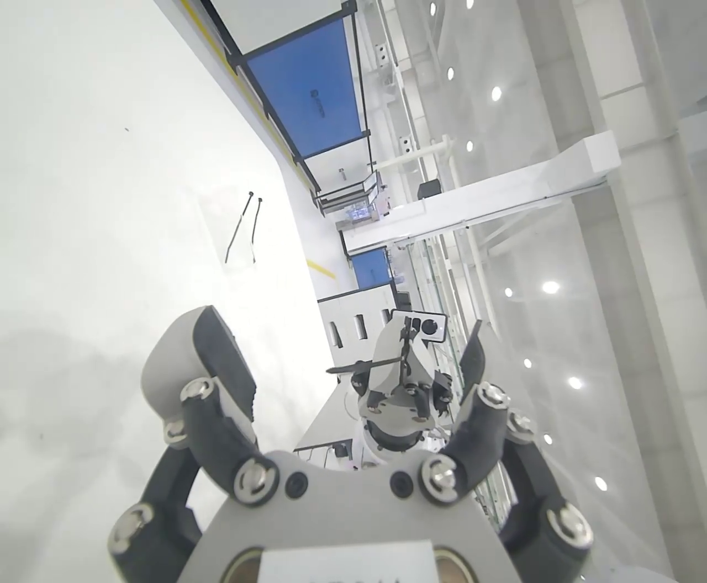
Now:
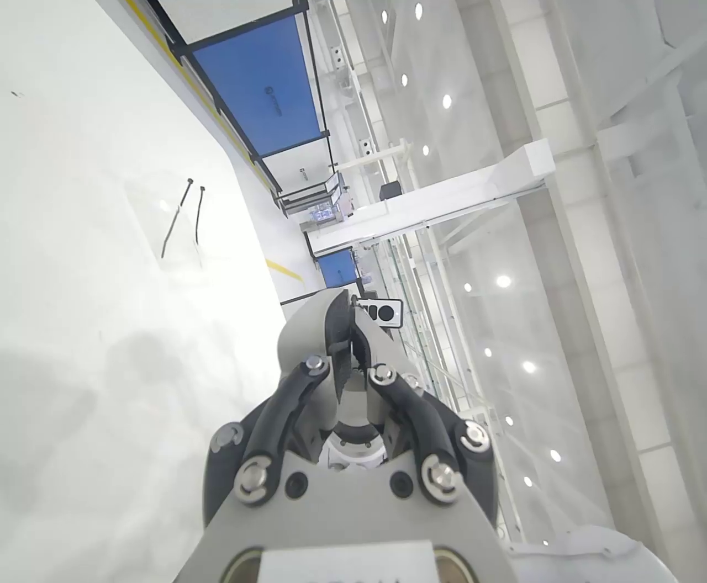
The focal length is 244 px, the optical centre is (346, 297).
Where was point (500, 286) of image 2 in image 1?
[547, 292]
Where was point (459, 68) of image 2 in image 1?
[512, 56]
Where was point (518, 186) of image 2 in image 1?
[575, 184]
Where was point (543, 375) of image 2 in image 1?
[592, 393]
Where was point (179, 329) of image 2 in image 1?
[237, 328]
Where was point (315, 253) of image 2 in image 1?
[349, 251]
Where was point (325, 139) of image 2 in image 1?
[365, 138]
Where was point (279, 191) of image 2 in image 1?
[318, 190]
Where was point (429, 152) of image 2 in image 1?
[473, 148]
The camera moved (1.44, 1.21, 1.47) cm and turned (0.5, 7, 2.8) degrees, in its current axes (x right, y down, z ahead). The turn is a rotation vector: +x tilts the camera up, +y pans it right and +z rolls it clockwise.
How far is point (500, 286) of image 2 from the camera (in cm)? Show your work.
In image 1: (547, 292)
Lens distortion: small
Corrected for the turn = (547, 292) rotated by (-0.5, -7, -2.8) degrees = (501, 286)
Parallax in x = 501 - 500 = 1 px, too small to triangulate
Estimated depth ≈ 385.1 cm
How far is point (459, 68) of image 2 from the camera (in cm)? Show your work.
In image 1: (512, 56)
Lens distortion: small
Corrected for the turn = (512, 56) rotated by (-0.5, -7, -2.8) degrees = (460, 70)
Parallax in y = 70 - 68 = 2 px, too small to triangulate
Estimated depth ≈ 341.8 cm
